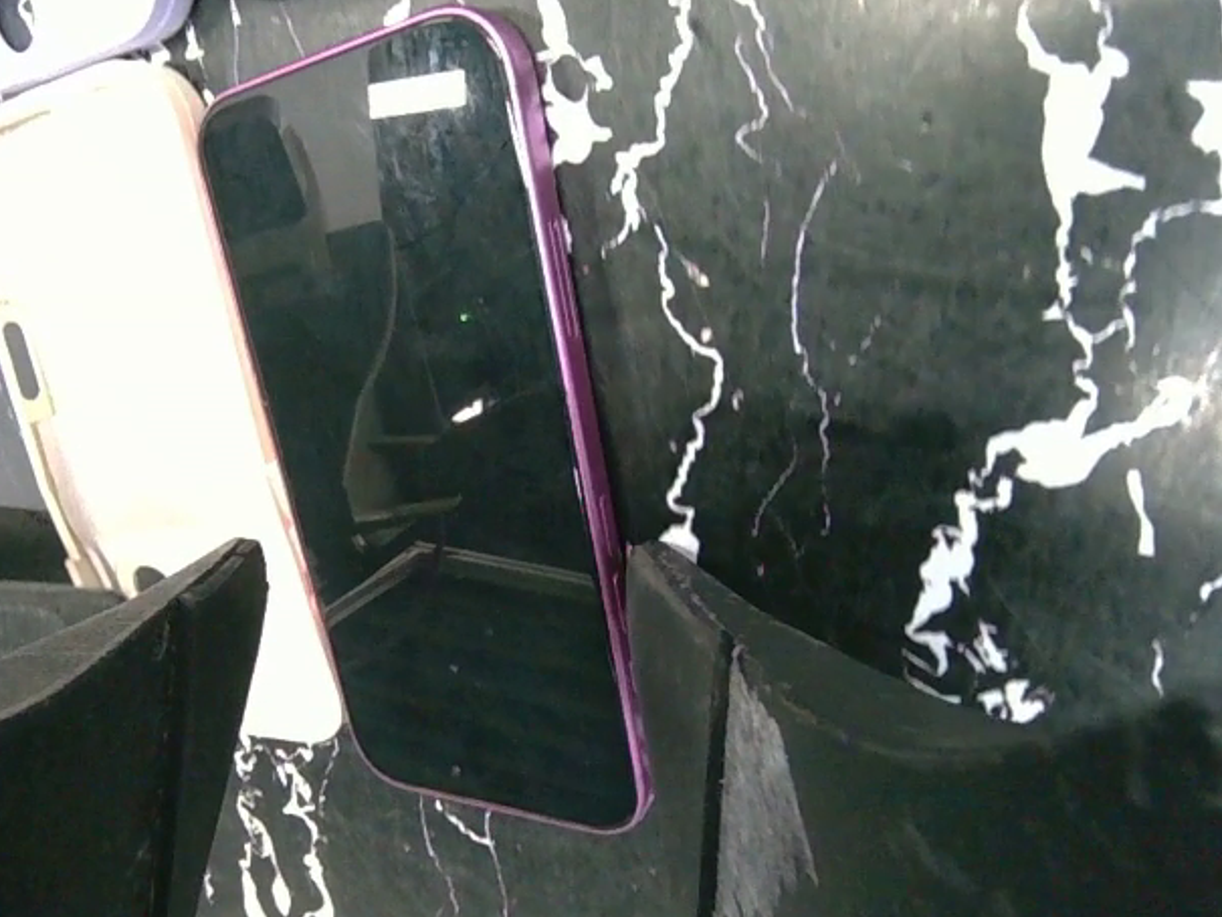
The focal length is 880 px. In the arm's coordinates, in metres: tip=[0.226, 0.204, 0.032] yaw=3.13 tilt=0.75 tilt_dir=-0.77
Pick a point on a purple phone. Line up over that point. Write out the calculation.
Purple phone: at (439, 368)
Going straight down, the gripper lands at: (478, 536)
Gap right in the picture ≈ -0.008 m
Gap up in the picture ≈ 0.030 m
Picture right, in the arm's axes = (cos(yaw), sin(yaw)) = (cos(3.13), sin(3.13)) = (-1.000, 0.012)
Picture up, in the arm's axes = (-sin(yaw), cos(yaw)) = (-0.012, -1.000)
Move = gap right × picture right + gap up × picture up = -0.008 × (-1.000, 0.012) + 0.030 × (-0.012, -1.000) = (0.008, -0.030) m
New position = tip + move = (0.226, 0.204) + (0.008, -0.030) = (0.234, 0.174) m
Length of the move = √(0.008² + (-0.030)²) = 0.031 m
Lined up before moving (within 0.02 m)? 0.031 ≥ 0.02, so no
